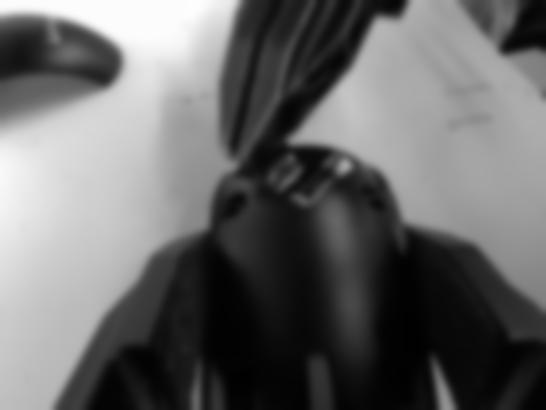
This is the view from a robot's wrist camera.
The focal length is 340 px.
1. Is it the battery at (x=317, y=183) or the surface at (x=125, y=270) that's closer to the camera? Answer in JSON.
{"estimate": "battery at (x=317, y=183)"}
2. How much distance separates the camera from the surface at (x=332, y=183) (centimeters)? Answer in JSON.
{"estimate_cm": 9}
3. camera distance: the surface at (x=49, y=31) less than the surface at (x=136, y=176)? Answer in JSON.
{"estimate": false}
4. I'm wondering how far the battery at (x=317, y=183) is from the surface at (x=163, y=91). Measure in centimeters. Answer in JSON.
{"estimate_cm": 11}
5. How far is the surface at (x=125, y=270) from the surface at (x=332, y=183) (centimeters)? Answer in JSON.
{"estimate_cm": 7}
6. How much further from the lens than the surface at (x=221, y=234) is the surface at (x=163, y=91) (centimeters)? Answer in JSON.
{"estimate_cm": 7}
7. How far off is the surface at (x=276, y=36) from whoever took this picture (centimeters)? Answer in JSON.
{"estimate_cm": 8}
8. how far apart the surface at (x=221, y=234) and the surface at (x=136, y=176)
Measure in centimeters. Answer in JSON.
{"estimate_cm": 7}
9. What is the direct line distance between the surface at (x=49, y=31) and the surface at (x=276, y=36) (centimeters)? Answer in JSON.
{"estimate_cm": 15}
